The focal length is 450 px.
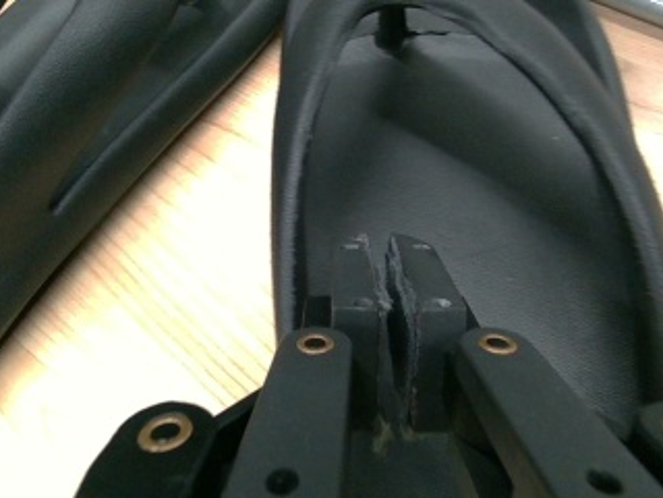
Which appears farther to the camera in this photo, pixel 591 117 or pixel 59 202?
pixel 59 202

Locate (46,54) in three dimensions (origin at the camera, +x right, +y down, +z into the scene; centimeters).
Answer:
(-8.7, -5.9, 13.8)

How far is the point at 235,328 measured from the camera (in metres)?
0.160

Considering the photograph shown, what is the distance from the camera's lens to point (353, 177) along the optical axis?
165 mm

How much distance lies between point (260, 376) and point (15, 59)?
0.570 feet

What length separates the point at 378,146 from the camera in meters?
0.165

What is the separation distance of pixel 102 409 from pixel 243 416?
0.397 feet

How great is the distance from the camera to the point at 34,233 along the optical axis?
157 mm

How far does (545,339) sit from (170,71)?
0.524 ft

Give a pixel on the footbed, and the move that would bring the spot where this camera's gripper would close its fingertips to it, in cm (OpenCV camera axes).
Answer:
(485, 177), offset (3.9, -3.0, 3.4)

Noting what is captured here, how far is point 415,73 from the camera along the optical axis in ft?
0.546

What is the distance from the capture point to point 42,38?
7.85 inches

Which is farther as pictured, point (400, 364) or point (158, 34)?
point (158, 34)

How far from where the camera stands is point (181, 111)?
0.580 ft

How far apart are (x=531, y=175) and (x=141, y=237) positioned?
14.4cm

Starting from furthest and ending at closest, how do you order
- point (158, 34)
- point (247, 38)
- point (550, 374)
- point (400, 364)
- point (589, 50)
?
point (247, 38) > point (158, 34) > point (589, 50) > point (400, 364) > point (550, 374)

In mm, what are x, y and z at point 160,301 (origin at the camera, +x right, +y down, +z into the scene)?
(-64, 20, 170)

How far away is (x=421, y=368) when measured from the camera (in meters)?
0.079
